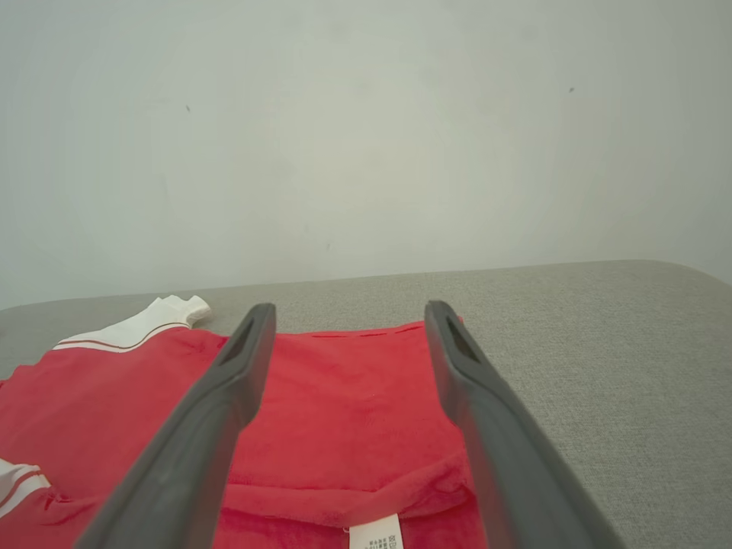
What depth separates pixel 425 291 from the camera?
0.427m

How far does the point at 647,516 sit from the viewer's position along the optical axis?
177 mm

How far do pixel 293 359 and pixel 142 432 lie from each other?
4.90 inches

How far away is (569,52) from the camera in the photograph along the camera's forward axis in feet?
1.700

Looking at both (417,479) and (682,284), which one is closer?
(417,479)

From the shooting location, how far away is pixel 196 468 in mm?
61

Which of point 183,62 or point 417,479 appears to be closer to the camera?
point 417,479

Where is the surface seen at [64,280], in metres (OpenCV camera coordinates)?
(-0.605, 0.012, 0.731)

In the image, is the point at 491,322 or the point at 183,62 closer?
the point at 491,322

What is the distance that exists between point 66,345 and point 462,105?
575mm

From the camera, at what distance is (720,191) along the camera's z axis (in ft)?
1.802

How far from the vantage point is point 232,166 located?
61.9 centimetres

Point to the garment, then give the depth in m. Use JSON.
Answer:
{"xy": [332, 405], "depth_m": 0.266}

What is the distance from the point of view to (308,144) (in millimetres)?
596

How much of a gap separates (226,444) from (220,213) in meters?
0.633

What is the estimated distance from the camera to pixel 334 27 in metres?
0.540

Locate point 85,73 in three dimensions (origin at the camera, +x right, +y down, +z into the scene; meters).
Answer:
(-0.445, -0.319, 0.595)

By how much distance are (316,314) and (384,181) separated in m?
0.290
